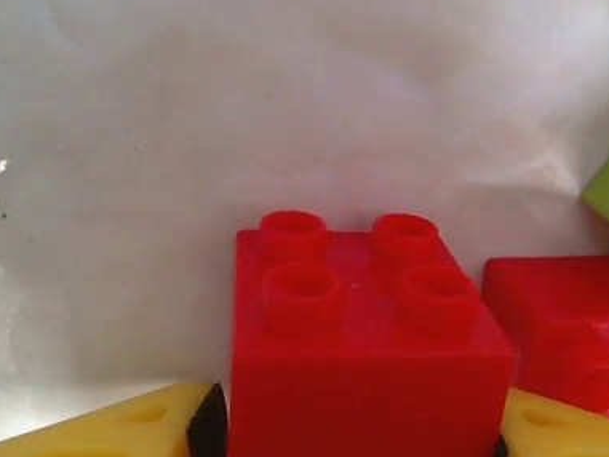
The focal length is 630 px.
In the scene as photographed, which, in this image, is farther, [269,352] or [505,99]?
[505,99]

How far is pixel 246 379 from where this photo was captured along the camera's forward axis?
67 millimetres

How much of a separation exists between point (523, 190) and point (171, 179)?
2.06 inches

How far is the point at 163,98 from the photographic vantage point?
0.084 metres

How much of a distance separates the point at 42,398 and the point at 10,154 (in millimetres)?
40

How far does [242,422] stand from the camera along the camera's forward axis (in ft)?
0.230

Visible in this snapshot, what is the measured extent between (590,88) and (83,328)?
0.083m

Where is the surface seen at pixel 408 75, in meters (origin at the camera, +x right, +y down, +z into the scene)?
(0.014, -0.021, 0.086)

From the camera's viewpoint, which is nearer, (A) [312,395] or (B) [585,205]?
(A) [312,395]

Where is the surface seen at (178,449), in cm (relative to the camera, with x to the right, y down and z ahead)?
(-1.4, 2.5, 7.4)

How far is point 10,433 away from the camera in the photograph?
105 millimetres

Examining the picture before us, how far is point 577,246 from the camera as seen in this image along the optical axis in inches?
3.91

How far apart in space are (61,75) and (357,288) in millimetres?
47

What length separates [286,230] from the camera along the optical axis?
8.7cm

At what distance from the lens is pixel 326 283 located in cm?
7.3

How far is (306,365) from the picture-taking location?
0.067 m
